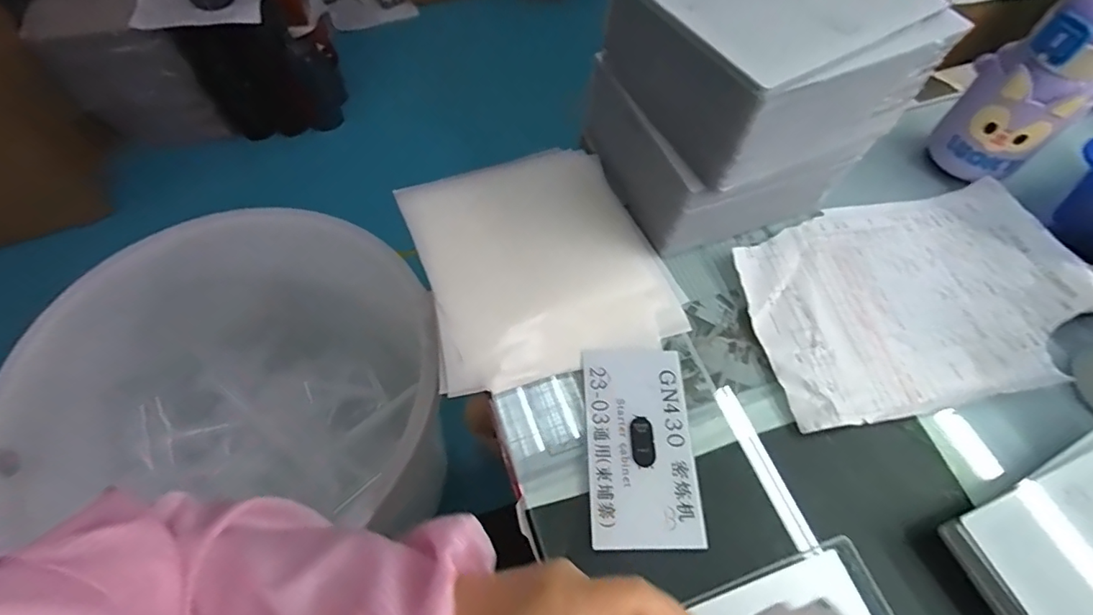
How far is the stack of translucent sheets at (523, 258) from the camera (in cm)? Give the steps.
Edges: (440, 385), (687, 319)
True span ≈ 23.4 cm
Span in the image = √((687 − 440)² + (385 − 319)²) = 256 px
Focal length ≈ 510 px
Distance = focal length × true span / span in the image = 510 × 23.4 / 256 = 46.6 cm
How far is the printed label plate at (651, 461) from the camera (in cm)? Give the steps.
Edges: (639, 348), (649, 550)
True span ≈ 15.4 cm
Span in the image = √((649 − 639)² + (550 − 348)²) = 202 px
Distance = focal length × true span / span in the image = 510 × 15.4 / 202 = 38.9 cm
